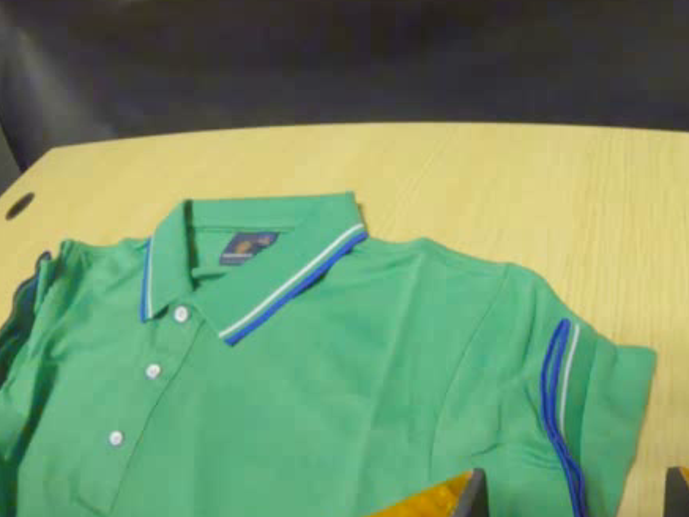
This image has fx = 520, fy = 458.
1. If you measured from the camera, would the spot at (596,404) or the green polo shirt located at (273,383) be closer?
the spot at (596,404)
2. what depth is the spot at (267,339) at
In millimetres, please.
268mm
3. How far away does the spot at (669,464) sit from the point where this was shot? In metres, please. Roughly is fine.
0.14m
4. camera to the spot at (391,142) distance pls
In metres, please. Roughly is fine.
0.38m
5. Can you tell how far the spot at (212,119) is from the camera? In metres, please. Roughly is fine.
0.59m
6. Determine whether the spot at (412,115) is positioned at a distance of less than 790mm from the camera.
yes
